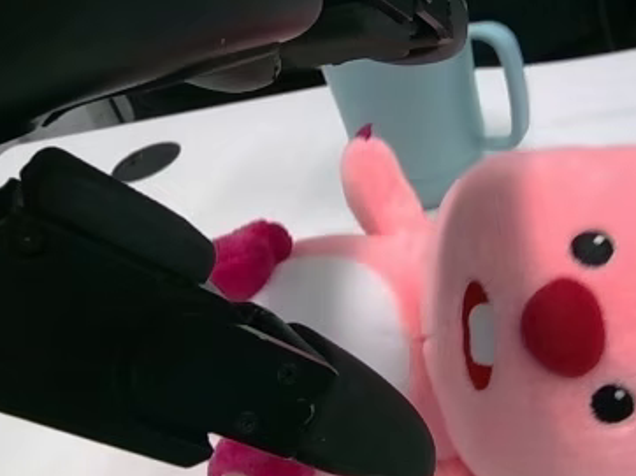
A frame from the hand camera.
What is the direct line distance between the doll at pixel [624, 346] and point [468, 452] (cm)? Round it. approx. 5 cm
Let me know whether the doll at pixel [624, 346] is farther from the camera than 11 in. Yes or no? no
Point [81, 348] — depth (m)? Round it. approx. 0.09 m
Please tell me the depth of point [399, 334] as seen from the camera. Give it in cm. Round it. approx. 20 cm
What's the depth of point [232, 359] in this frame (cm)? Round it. approx. 10 cm
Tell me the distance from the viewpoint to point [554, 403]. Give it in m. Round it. approx. 0.18 m
